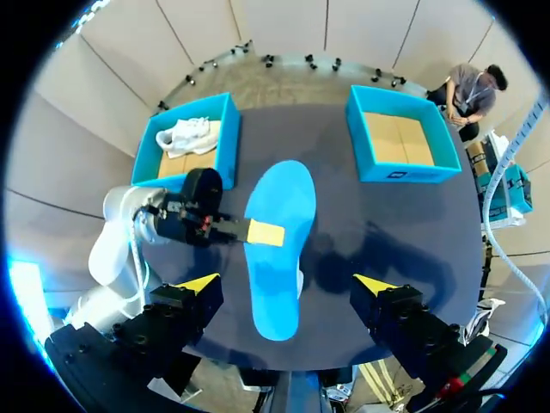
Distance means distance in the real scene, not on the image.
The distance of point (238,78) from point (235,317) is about 226 cm.
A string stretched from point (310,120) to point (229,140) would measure 30 cm.
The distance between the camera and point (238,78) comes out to 165 cm.
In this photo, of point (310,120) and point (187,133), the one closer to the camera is point (187,133).
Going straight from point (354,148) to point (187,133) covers 57 cm.
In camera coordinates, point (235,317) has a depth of 50 cm.
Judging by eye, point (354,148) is 56 cm from the camera.
